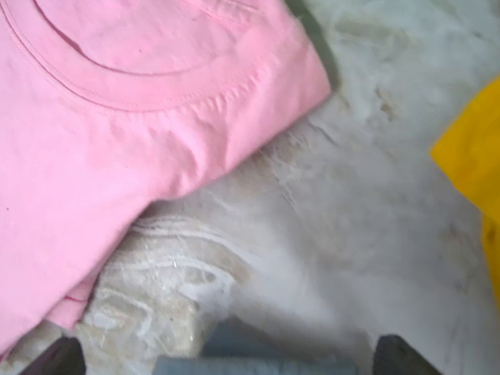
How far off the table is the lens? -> Approx. 176 millimeters
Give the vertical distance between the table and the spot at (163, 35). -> Approx. 17 millimeters
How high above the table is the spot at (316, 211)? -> Approx. 0 millimeters
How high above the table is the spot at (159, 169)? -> Approx. 20 millimeters
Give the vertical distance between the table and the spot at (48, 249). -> Approx. 18 millimeters
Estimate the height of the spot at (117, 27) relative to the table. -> Approx. 17 millimeters
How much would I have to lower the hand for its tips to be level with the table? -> Approx. 83 millimeters
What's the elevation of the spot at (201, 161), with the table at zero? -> Approx. 21 millimeters
